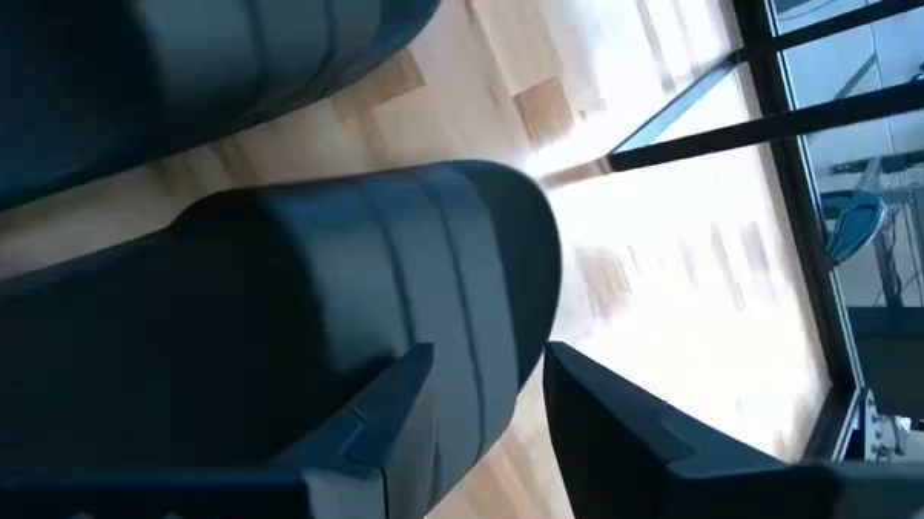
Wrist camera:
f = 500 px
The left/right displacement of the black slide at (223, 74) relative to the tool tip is 6 cm to the left.
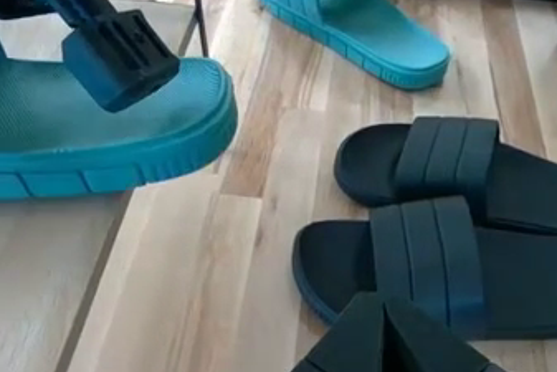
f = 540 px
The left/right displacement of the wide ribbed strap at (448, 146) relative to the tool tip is 8 cm to the right.
